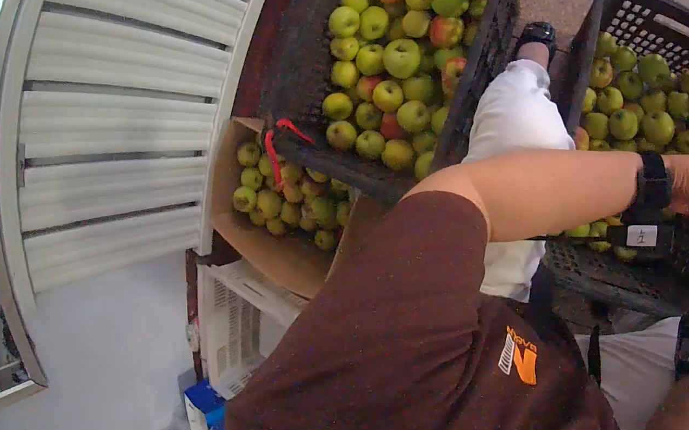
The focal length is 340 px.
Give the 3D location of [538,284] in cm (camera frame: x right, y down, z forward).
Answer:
(24.6, 9.6, 37.4)

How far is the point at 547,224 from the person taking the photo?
0.234 meters

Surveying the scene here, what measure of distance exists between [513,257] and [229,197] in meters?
0.735

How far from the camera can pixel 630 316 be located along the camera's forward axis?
1.168ft

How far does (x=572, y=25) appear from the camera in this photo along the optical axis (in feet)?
1.779

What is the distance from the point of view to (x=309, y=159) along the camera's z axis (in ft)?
2.563

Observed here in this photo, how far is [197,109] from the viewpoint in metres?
0.772

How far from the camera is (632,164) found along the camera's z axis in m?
0.196

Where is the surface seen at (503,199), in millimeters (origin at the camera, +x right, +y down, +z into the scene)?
(122, -11, 239)

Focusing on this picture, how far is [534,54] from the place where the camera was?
55.1 centimetres

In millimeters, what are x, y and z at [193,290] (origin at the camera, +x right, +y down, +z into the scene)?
(-494, 239, 977)

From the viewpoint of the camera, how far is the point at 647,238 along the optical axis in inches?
8.02

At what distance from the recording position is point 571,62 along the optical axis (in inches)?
21.78
